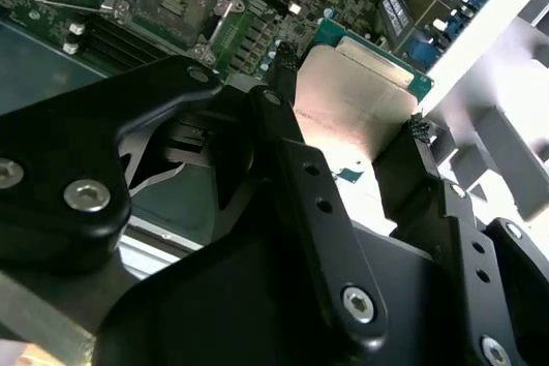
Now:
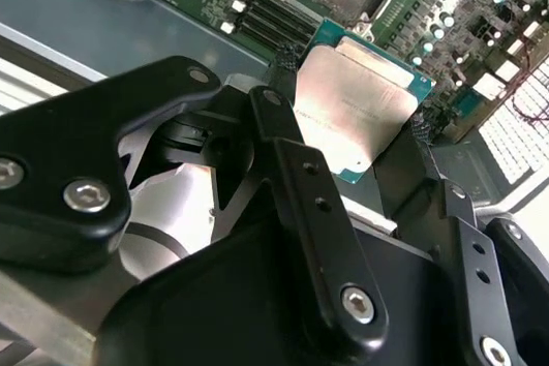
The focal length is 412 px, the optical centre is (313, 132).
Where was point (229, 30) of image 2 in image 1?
[71, 51]
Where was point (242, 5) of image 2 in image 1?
[80, 28]
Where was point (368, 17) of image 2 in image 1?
[206, 39]
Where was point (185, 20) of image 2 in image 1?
[33, 40]
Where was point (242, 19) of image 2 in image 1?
[89, 40]
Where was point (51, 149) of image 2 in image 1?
on the gripper
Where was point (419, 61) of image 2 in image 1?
hidden
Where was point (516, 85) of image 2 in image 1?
hidden
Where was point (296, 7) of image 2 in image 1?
[137, 30]
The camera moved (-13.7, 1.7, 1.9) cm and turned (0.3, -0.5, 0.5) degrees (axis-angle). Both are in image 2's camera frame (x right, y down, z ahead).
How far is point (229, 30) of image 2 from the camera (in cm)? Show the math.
Match in image 1: (71, 51)
Lens distortion: small
Without the rotation = (71, 51) rotated by (-0.3, 0.5, -0.5) degrees = (75, 56)
Disparity in x = 75 - 229 = -154 px
Pixels from centre = 75 - 313 = -238 px
Depth = (focal length × move right - pixels from centre × move ahead) / disparity = (412 × (-13.7) - (-238) × 1.9) / (-154) = (-5644.4 - (-452.2)) / (-154) = -5192.2 / (-154) = 33.7 cm
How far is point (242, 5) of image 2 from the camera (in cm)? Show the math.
Match in image 1: (80, 28)
Lens distortion: small
Without the rotation = (80, 28) rotated by (-0.3, 0.5, -0.5) degrees = (84, 33)
Disparity in x = 84 - 242 = -158 px
Pixels from centre = 84 - 313 = -229 px
Depth = (focal length × move right - pixels from centre × move ahead) / disparity = (412 × (-13.7) - (-229) × 1.9) / (-158) = (-5644.4 - (-435.1)) / (-158) = -5209.3 / (-158) = 33.0 cm
